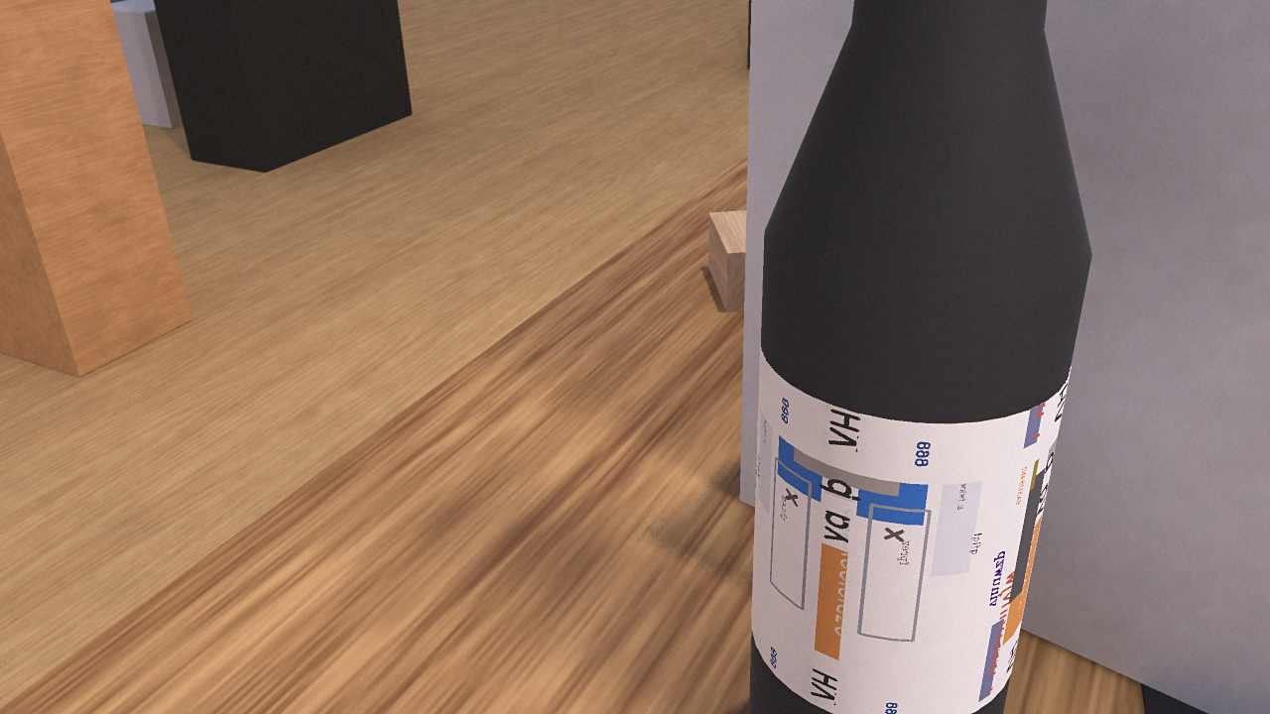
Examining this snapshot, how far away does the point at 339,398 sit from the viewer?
162.4 cm

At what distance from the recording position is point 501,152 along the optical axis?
2.745 metres

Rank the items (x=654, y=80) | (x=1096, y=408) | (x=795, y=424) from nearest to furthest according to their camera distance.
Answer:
(x=795, y=424)
(x=1096, y=408)
(x=654, y=80)

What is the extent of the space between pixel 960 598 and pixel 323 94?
2.816 m

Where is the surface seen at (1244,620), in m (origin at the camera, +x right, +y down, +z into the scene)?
(0.148, 0.064, 0.251)

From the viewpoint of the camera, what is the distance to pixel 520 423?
0.404 meters

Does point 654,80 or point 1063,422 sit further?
point 654,80

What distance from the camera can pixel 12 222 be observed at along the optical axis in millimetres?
1598

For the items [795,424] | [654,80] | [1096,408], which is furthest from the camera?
[654,80]

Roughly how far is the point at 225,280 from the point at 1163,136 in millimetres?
2047

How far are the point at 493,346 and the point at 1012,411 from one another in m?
0.308

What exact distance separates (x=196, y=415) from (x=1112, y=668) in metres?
1.536

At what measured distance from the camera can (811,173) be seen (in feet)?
0.603

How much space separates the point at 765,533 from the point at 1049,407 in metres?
0.064

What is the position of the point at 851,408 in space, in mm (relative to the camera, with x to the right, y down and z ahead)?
(39, 9, 186)

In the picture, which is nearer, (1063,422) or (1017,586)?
(1017,586)

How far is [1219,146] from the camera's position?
0.708 ft

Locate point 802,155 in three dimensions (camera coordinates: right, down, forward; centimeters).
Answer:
(3.0, -3.7, 18.9)

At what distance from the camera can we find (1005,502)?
0.194 metres

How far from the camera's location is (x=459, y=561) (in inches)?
13.06

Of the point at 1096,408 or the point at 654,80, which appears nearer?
the point at 1096,408

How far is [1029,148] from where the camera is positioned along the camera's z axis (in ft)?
0.557

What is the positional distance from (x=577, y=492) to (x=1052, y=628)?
158mm
